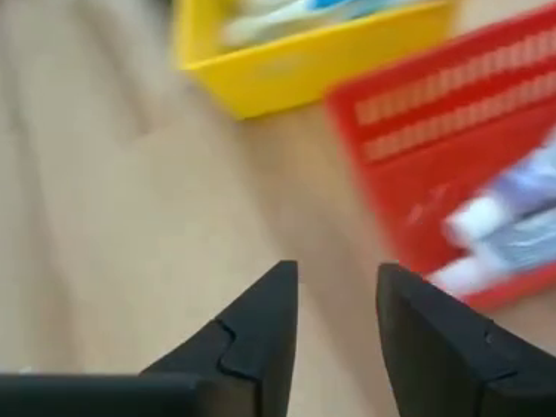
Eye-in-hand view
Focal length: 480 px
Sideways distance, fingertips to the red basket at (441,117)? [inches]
Looks like 2.4 in to the right.
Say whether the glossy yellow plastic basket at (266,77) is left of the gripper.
Yes.
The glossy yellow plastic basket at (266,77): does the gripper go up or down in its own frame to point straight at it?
Move the gripper up.
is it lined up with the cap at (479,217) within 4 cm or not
No.
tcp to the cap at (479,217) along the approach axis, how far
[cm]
Approximately 9.3 cm.
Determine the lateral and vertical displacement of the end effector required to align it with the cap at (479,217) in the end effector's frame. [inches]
Shift 2.6 in to the right and 0.9 in down.
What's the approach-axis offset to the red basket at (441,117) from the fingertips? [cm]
14.4 cm in the pointing direction.
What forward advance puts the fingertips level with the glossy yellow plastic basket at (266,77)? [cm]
Something like 16.9 cm.
